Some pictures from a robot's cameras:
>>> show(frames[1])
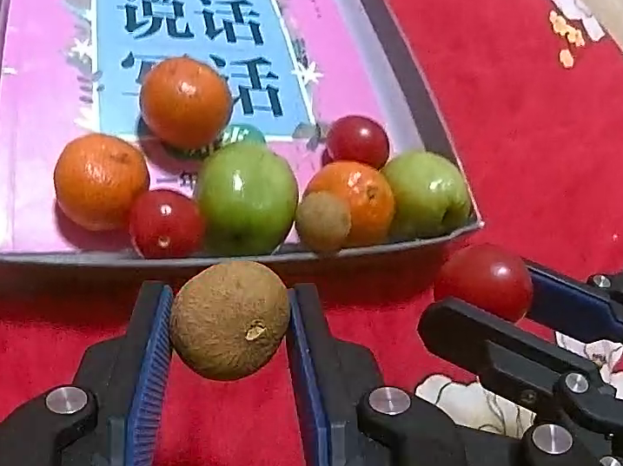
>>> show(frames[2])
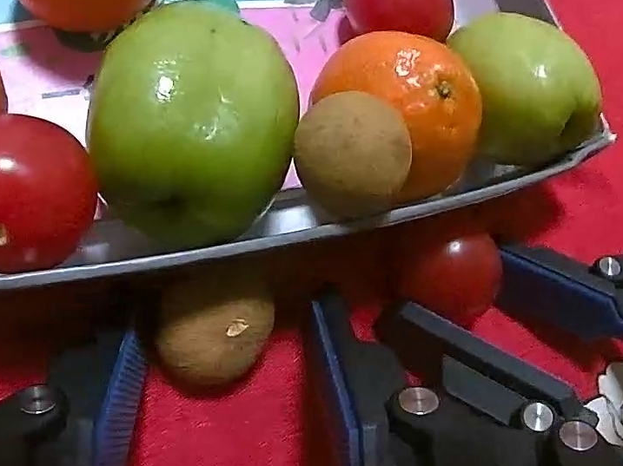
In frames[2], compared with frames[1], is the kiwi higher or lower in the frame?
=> higher
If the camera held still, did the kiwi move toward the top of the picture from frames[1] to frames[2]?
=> yes
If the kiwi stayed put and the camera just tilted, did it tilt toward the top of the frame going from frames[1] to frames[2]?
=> no
